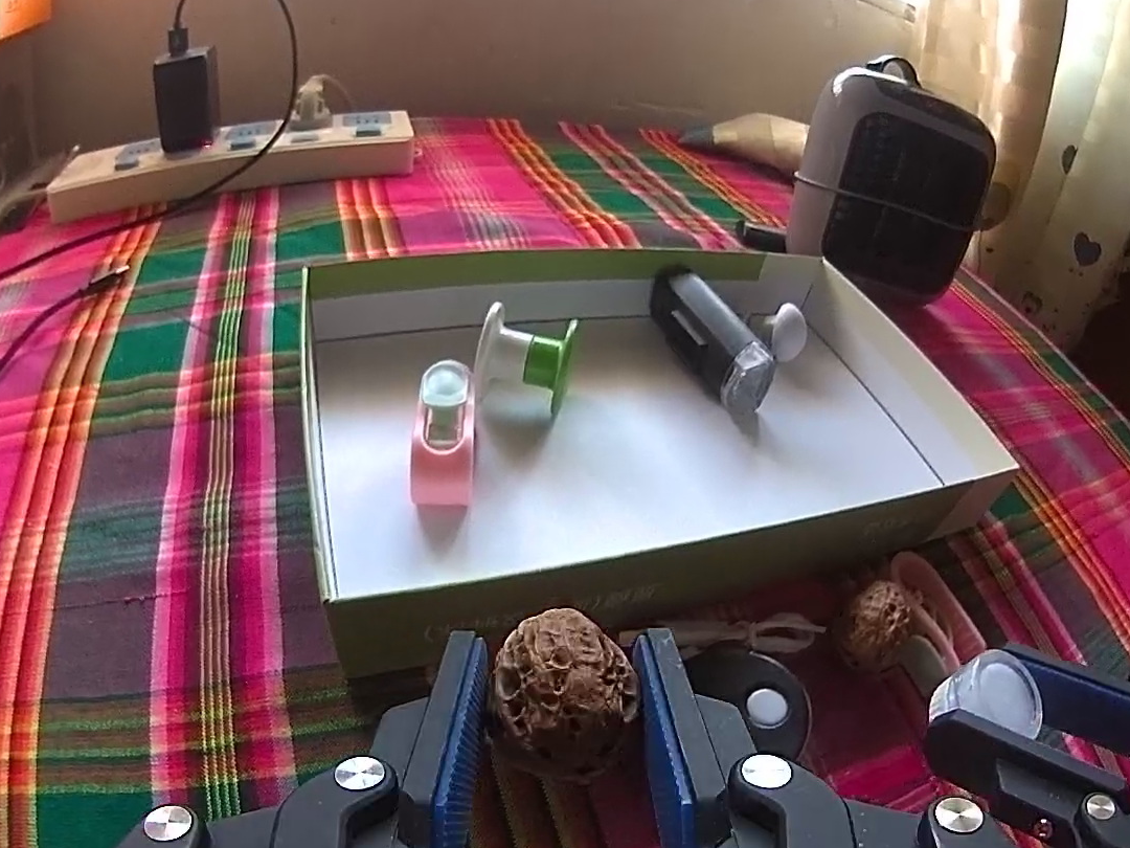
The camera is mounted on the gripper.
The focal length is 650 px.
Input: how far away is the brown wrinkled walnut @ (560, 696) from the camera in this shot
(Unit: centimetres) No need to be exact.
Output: 10 cm
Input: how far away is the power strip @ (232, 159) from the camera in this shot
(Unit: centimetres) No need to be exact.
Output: 33 cm
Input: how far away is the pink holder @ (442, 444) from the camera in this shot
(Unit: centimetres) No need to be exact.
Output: 19 cm
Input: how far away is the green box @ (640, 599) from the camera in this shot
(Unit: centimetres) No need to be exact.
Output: 16 cm
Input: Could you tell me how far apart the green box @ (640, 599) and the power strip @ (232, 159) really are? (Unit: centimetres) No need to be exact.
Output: 36 cm
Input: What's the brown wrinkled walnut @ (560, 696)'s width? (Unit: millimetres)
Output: 26 mm
